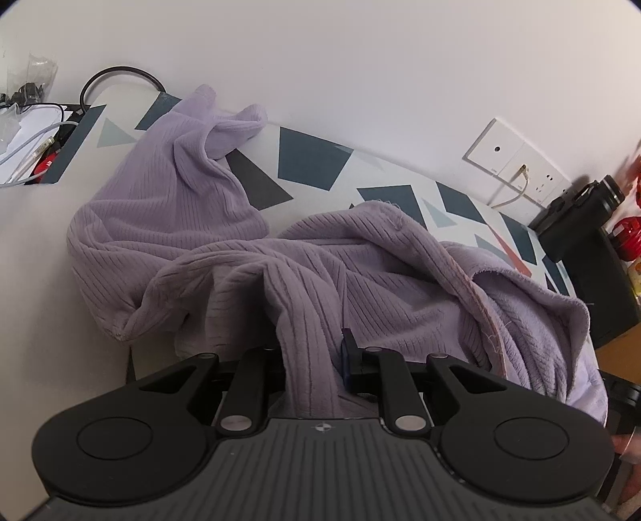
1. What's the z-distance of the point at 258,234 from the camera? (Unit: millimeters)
Approx. 236 mm.
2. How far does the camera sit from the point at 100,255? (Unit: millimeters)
Approx. 141 mm.
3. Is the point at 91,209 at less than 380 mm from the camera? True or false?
True.
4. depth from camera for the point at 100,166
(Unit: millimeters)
Approx. 242 mm.
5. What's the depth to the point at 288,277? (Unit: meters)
Approx. 0.112 m.
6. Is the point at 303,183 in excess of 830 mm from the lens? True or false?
False.
